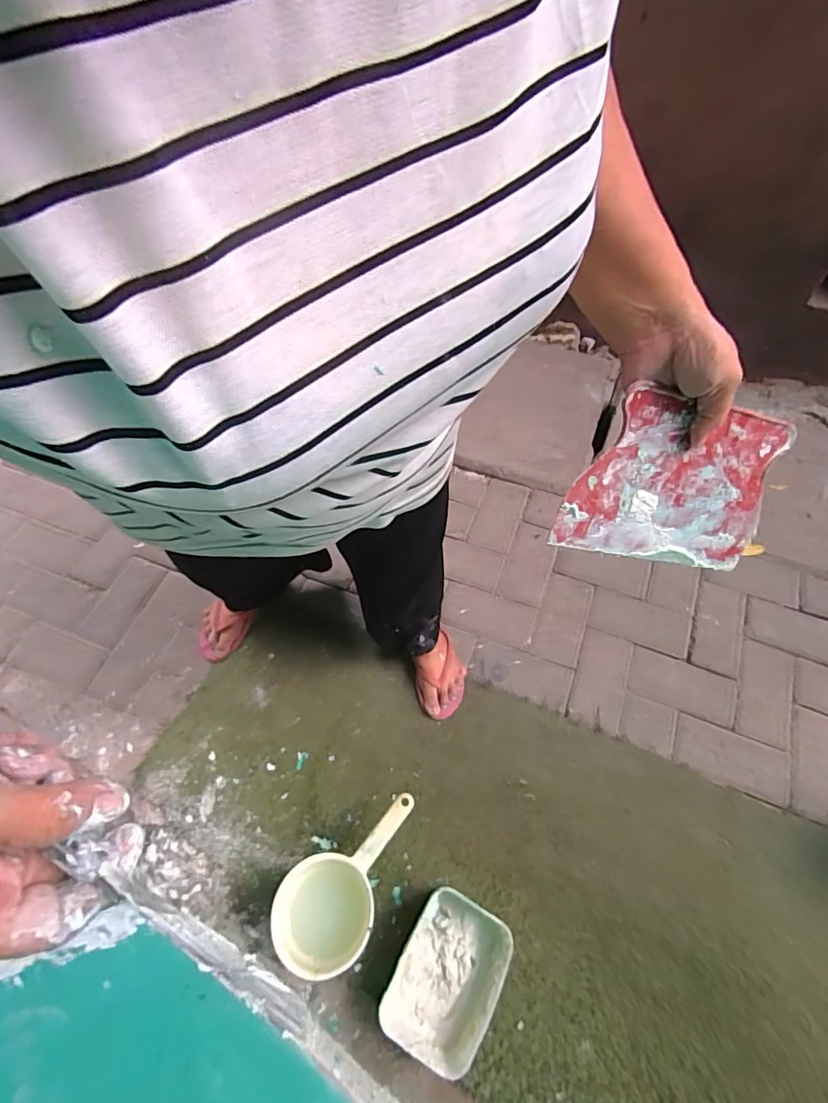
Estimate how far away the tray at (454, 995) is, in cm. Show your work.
Opposite edges: (482, 908), (414, 1059)
Real size ≈ 25.5 cm
Size in the image = sqrt((482 - 414)^2 + (1059 - 908)^2) = 166 px
Focal length ≈ 500 px
Distance from the camera = focal length * real size / size in the image = 500 * 25.5 / 166 = 76.8 cm
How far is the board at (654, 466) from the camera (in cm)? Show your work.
Opposite edges: (569, 487), (754, 537)
Real size ≈ 16.8 cm
Size in the image = sqrt((754 - 569)^2 + (537 - 487)^2) = 192 px
Distance from the camera = focal length * real size / size in the image = 500 * 16.8 / 192 = 43.8 cm
